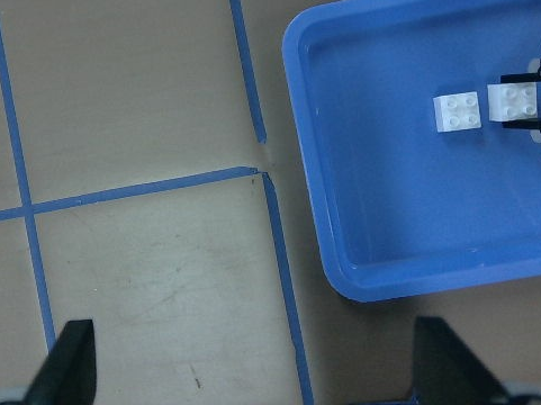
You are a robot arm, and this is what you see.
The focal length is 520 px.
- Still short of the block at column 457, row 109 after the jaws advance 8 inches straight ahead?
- Yep.
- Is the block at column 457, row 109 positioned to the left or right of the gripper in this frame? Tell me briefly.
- Right for the block at column 457, row 109.
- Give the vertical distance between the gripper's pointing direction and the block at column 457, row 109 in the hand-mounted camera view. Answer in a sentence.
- I'd say 1.9 inches up.
